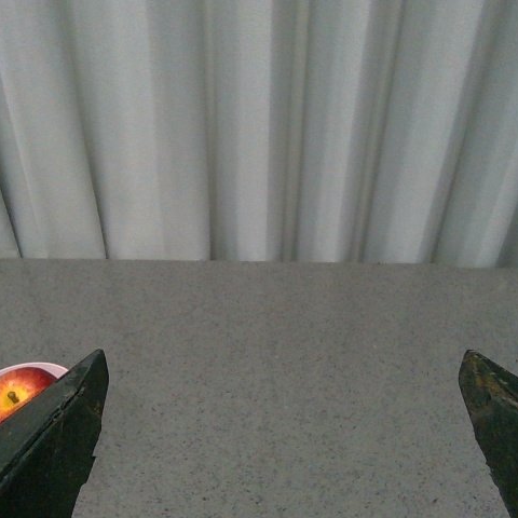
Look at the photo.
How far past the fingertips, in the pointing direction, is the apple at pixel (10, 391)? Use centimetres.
18.5 centimetres.

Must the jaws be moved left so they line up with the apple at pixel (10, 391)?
Yes.

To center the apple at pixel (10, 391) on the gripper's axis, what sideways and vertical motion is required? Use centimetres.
Left by 20.5 centimetres, down by 20.7 centimetres.

